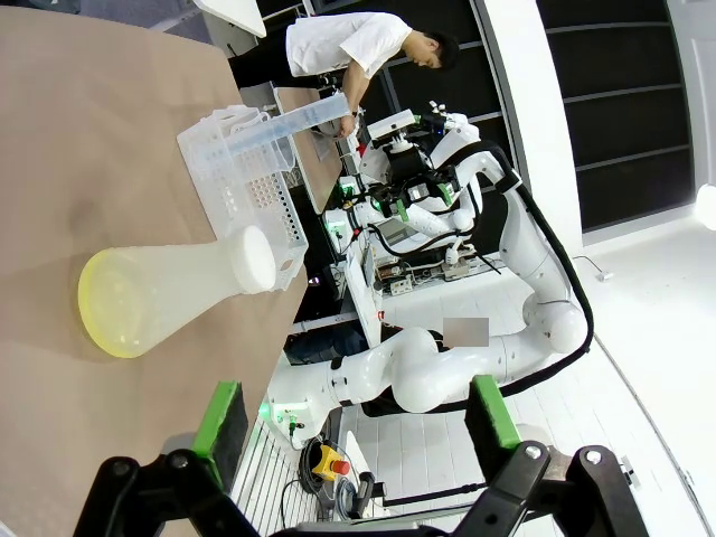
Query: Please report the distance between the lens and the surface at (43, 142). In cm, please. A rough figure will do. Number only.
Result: 27
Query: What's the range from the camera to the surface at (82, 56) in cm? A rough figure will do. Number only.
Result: 33
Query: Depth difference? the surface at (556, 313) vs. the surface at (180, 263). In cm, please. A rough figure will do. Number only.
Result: 45
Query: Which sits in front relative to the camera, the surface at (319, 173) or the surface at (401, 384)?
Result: surface at (401, 384)
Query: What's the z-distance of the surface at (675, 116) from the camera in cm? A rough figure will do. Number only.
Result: 394
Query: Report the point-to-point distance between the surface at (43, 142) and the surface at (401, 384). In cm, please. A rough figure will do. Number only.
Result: 72
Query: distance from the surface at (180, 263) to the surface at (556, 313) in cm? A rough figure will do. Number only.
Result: 71
